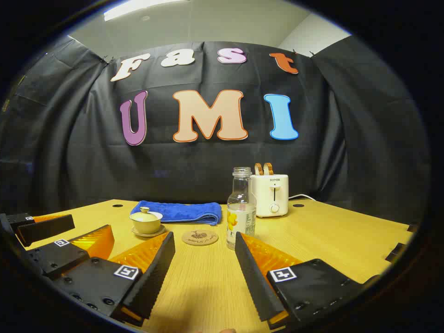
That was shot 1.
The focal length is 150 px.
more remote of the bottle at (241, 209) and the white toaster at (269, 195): white toaster
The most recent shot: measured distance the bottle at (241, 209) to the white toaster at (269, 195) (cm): 24.7
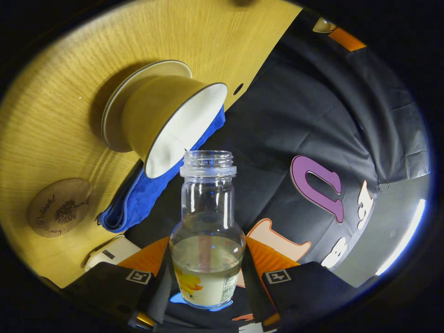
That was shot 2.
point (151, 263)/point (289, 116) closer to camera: point (151, 263)
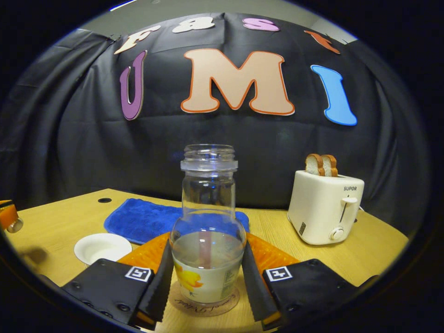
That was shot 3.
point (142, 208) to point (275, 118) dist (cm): 50.2
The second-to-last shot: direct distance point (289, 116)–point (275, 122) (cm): 7.4
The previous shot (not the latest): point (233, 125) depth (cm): 53.9
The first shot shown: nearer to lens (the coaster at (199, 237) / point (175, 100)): coaster at (199, 237)
